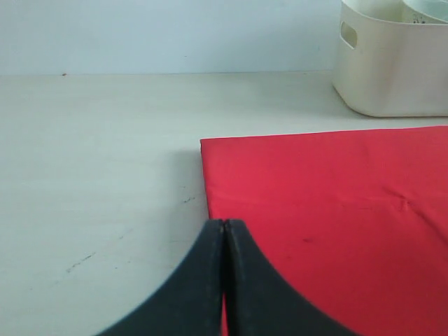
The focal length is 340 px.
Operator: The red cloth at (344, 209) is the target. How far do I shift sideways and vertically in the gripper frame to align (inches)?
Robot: right by 4.7 inches and down by 4.0 inches
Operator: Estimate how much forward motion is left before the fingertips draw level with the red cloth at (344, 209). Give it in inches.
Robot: around 7.9 inches
